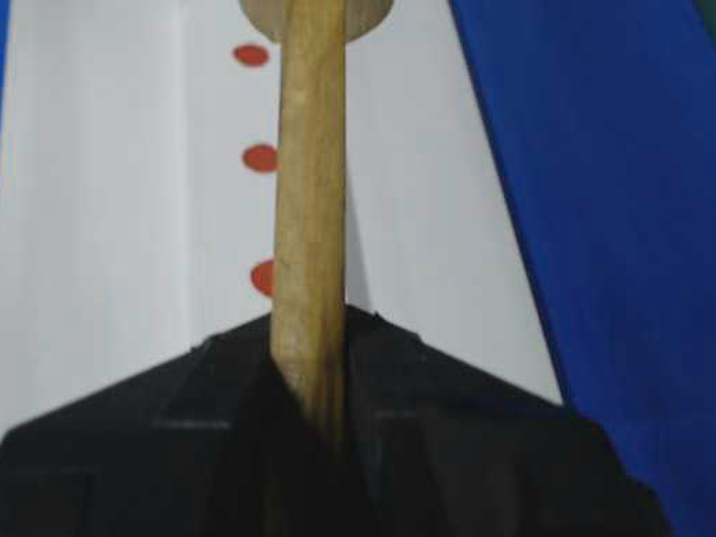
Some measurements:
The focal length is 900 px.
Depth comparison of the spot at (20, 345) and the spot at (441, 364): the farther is the spot at (20, 345).
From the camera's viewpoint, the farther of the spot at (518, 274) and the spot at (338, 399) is the spot at (518, 274).
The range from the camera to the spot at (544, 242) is 0.405 m.
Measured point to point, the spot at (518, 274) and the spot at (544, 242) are 0.021 m apart.
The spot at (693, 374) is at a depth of 0.372 m.
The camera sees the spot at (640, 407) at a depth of 0.363 m.
